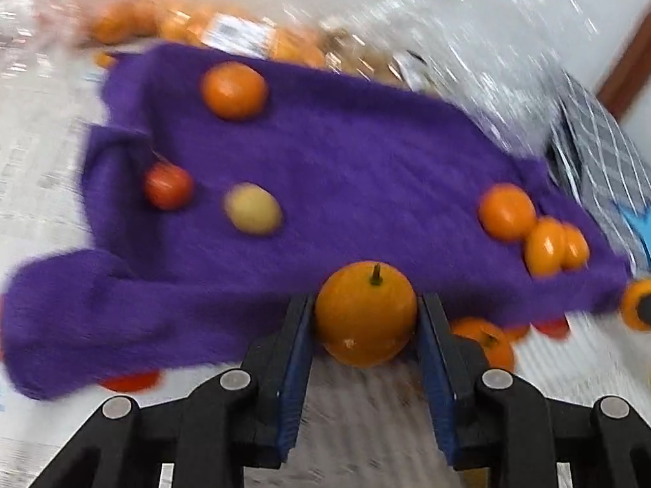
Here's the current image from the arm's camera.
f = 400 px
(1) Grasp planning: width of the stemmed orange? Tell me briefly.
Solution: That'd be about 1 inch.
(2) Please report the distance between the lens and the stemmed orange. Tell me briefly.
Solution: It's about 4 inches away.
